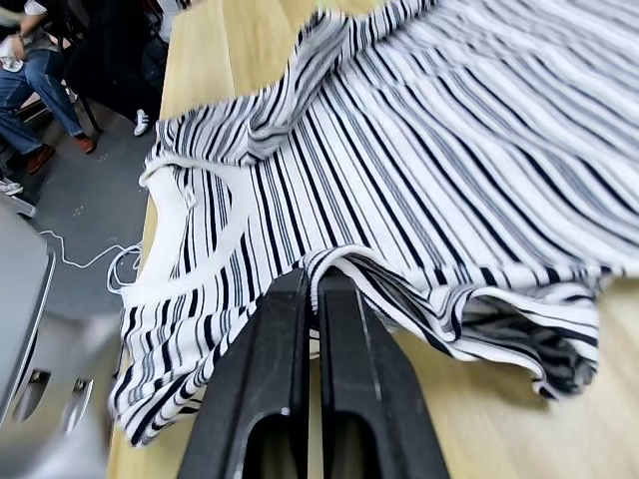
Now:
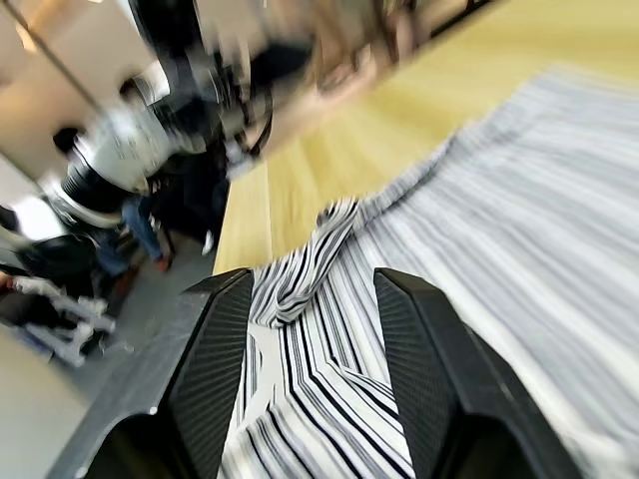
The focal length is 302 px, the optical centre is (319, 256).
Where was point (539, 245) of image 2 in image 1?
[553, 71]
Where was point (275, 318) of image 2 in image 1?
[246, 154]
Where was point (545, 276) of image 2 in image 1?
[556, 99]
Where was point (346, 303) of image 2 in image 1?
[332, 138]
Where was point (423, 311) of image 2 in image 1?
on the gripper
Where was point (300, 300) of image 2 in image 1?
[277, 132]
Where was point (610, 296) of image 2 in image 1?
[620, 115]
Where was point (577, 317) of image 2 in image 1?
[585, 134]
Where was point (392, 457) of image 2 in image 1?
hidden
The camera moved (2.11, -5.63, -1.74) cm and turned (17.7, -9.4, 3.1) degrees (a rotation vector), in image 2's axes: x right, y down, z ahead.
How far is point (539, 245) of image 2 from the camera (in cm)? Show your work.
Match in image 1: (553, 71)
Lens distortion: small
With the camera's turn undone = (553, 71) rotated by (-17.7, 9.4, -3.1) degrees = (593, 153)
Parallax in y = 153 − 245 = -92 px
Pixels from centre = 153 − 256 = -103 px
Depth = (focal length × move down − pixels from centre × move ahead) / parallax = (302 × (-5.63) − (-103) × (-1.74)) / (-92) = (-1700.26 − 179.22) / (-92) = -1879.48 / (-92) = 20.4 cm
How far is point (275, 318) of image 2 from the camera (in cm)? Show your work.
Match in image 1: (246, 154)
Lens distortion: small
With the camera's turn undone = (246, 154) rotated by (-17.7, 9.4, -3.1) degrees = (297, 255)
Parallax in y = 255 − 318 = -63 px
Pixels from centre = 255 − 256 = -1 px
Depth = (focal length × move down − pixels from centre × move ahead) / parallax = (302 × (-5.63) − (-1) × (-1.74)) / (-63) = (-1700.26 − 1.74) / (-63) = -1702 / (-63) = 27.0 cm
